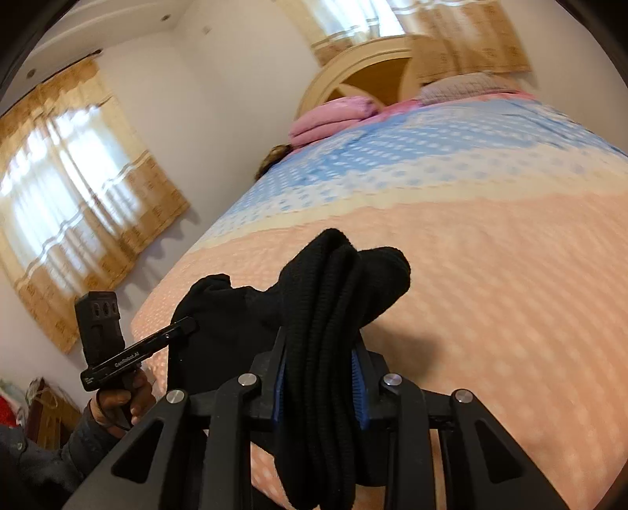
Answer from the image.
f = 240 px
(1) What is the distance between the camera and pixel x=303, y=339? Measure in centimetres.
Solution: 9.2
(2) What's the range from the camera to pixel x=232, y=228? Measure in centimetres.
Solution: 80.1
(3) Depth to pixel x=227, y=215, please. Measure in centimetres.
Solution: 101.2
